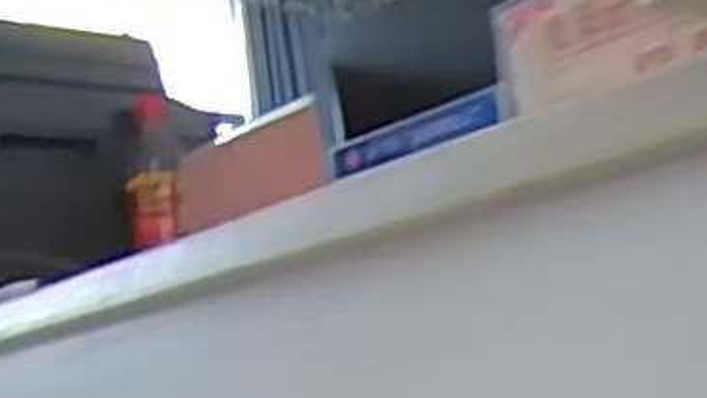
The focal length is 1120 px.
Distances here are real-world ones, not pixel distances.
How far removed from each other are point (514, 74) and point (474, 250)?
150 millimetres

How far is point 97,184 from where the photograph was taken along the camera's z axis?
1.167 metres

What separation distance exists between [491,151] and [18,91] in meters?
0.740

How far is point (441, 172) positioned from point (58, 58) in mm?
719

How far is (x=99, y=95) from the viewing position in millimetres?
1179

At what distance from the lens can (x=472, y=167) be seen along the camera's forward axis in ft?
1.734

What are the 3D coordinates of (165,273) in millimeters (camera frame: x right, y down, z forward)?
(-101, 40, 618)

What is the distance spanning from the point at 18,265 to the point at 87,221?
0.082 m

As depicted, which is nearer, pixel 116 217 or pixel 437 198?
pixel 437 198

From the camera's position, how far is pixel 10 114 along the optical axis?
3.728 ft

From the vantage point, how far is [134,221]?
117.3 cm

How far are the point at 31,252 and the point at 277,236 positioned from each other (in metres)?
0.595

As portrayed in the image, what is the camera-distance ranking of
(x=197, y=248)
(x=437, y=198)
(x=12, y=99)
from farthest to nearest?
(x=12, y=99)
(x=197, y=248)
(x=437, y=198)

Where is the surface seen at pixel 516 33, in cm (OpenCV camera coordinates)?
(11.0, -11.1, 75.1)

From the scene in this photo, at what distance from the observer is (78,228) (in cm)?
115.2

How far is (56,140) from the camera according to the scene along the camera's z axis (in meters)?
1.154

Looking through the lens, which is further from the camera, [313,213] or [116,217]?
[116,217]

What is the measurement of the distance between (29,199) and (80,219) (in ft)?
0.167

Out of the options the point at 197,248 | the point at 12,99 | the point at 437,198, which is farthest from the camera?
the point at 12,99

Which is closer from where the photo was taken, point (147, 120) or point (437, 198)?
point (437, 198)

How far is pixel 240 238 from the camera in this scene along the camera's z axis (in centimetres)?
60.1

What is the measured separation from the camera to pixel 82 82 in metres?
1.169

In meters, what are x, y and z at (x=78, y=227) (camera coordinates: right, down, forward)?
(-0.271, 0.029, 1.152)
